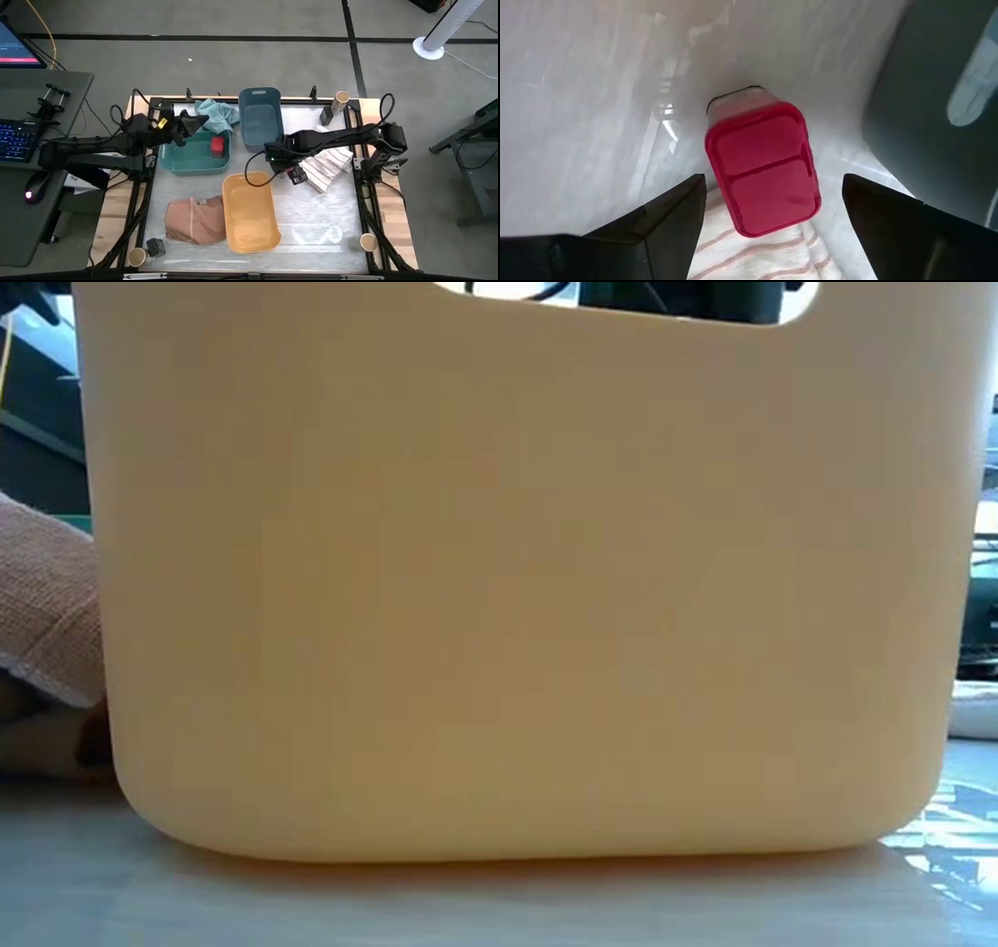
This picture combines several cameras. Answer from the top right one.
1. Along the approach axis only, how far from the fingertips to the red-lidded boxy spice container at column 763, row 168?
7 mm
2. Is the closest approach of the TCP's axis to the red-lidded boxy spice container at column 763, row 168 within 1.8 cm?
yes
